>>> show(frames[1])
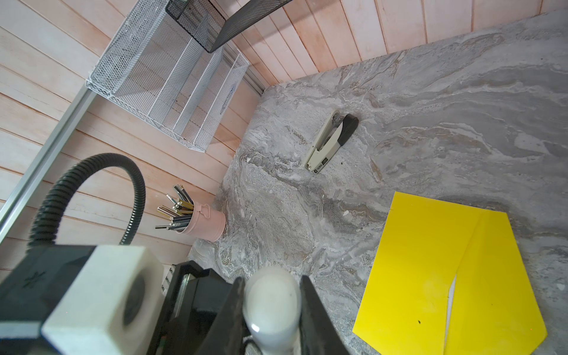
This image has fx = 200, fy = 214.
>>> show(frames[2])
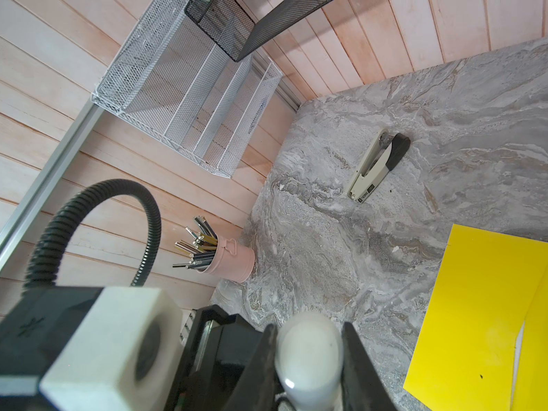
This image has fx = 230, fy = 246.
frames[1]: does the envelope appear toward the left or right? right
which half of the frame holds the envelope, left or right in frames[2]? right
